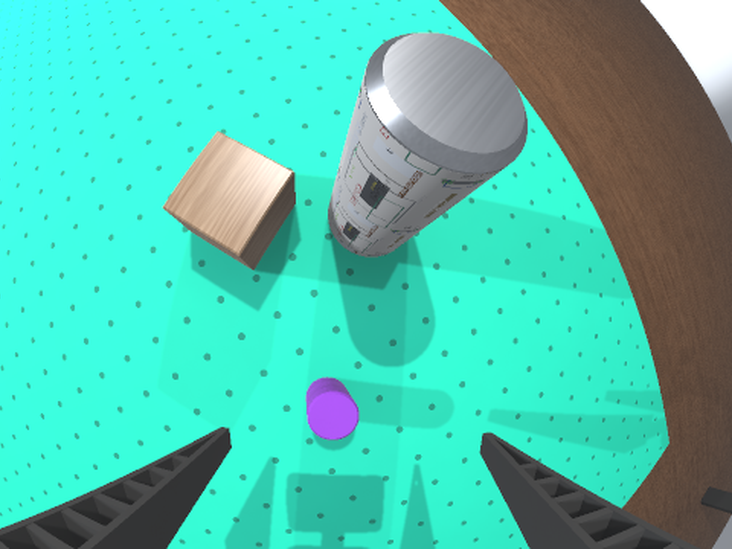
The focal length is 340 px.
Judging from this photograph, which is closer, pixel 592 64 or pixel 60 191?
pixel 60 191

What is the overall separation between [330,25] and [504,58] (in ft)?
4.290

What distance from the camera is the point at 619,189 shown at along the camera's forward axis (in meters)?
1.175

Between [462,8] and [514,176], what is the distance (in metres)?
1.496

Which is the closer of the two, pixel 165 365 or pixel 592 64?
pixel 165 365

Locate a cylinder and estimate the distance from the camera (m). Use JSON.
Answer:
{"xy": [331, 409], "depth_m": 0.152}

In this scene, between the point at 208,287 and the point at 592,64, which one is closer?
the point at 208,287

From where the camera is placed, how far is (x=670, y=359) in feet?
3.740

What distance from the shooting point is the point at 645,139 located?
4.282 ft

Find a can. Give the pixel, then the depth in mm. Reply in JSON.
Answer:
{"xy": [421, 139], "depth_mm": 79}

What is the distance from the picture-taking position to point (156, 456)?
16.6 centimetres

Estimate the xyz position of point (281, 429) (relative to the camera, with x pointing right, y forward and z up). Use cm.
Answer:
(-5.1, 18.6, -9.5)

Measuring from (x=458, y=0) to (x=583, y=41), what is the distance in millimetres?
853

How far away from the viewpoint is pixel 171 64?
20.1 cm

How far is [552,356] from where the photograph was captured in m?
0.227

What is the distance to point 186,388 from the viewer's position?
17.8 cm

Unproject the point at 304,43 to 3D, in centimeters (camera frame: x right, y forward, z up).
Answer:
(-4.9, 22.3, 18.7)

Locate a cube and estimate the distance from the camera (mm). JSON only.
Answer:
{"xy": [234, 199], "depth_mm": 150}

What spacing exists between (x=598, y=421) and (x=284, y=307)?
284 millimetres

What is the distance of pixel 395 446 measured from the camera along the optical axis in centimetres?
19.7
